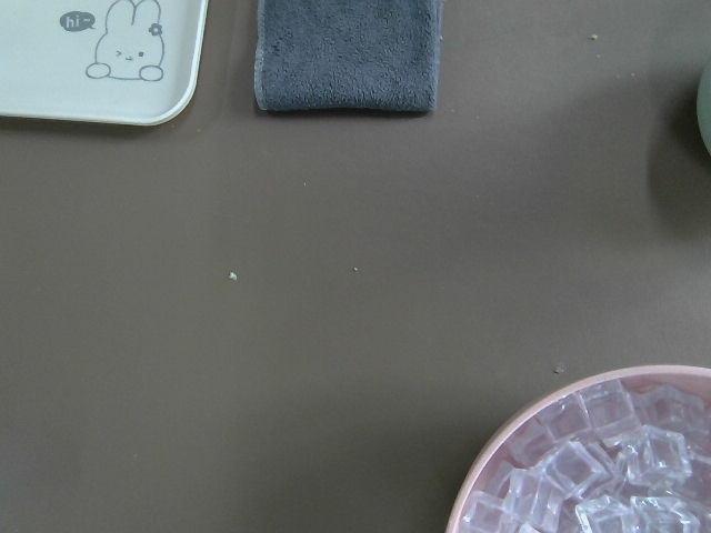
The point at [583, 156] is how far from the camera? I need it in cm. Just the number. 33.2
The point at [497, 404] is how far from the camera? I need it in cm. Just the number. 32.2
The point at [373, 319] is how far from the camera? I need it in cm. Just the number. 33.6
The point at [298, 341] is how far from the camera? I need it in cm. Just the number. 34.0
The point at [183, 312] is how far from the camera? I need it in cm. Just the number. 35.1
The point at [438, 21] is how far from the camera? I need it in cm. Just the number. 34.4
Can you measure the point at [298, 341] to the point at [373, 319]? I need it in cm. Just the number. 5.2
